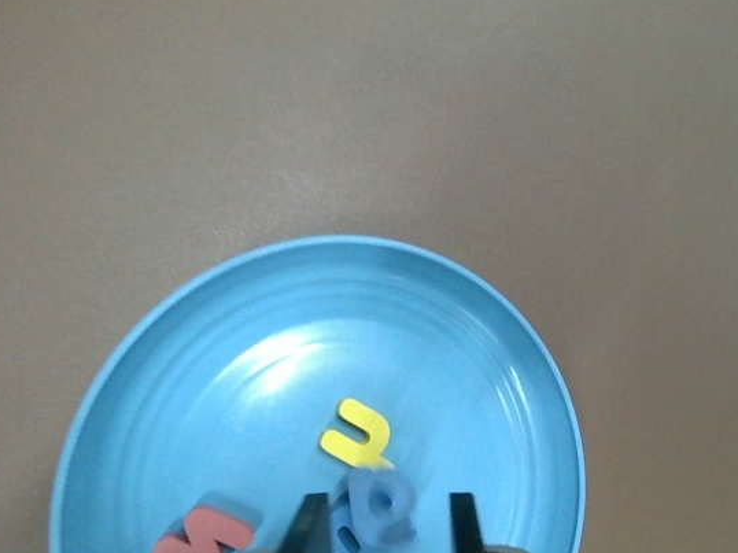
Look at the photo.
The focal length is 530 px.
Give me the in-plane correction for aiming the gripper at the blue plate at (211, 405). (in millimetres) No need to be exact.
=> 71 mm left, 24 mm up
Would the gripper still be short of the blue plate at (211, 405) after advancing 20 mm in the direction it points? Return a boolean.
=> True
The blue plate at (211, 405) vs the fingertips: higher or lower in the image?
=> Higher
